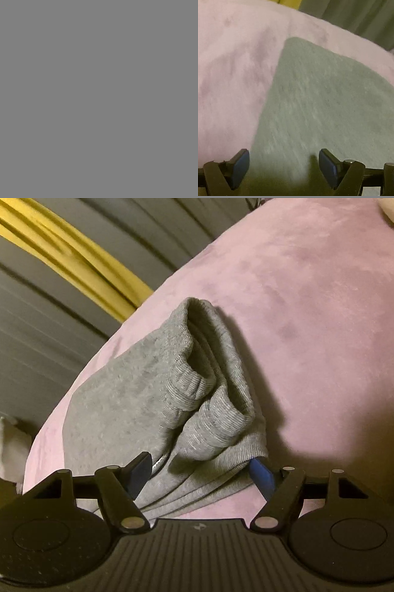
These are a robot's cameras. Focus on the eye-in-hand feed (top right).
From the camera's viewpoint, the farther of the spot at pixel column 364, row 32 and the gray pants at column 333, row 101 is the spot at pixel column 364, row 32.
From the camera's viewpoint, the farther of the spot at pixel column 211, row 133 and the spot at pixel column 225, row 99 is the spot at pixel column 225, row 99.
From the camera's viewpoint, the farther of the spot at pixel column 200, row 14 and the spot at pixel column 297, row 111 is the spot at pixel column 200, row 14.
From the camera's viewpoint, the farther of the spot at pixel column 345, row 109 and the spot at pixel column 321, row 41 is the spot at pixel column 321, row 41.
distance from the gray pants at column 333, row 101 to the spot at pixel column 345, row 109 is roughly 0.019 meters
Taking depth into account, the spot at pixel column 364, row 32 and the spot at pixel column 211, row 133 are 1.253 meters apart.
